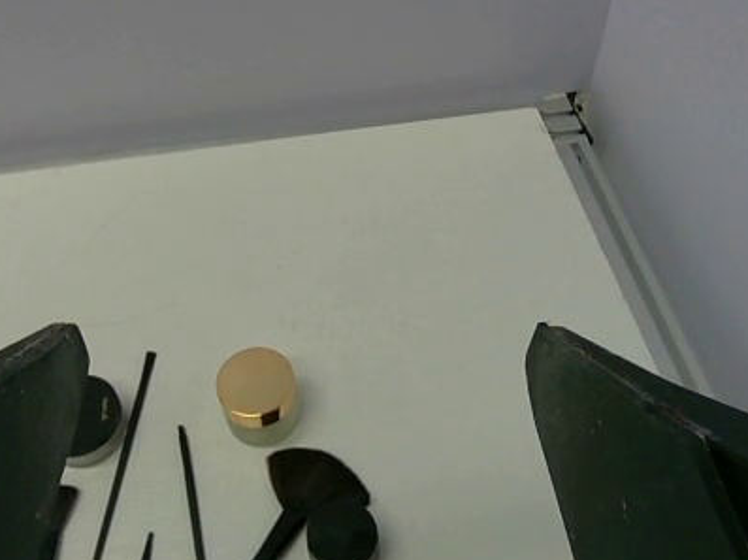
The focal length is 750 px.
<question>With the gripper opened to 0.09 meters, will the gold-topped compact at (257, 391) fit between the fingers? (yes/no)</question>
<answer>yes</answer>
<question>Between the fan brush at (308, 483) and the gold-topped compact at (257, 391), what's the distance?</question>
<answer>0.072 meters</answer>
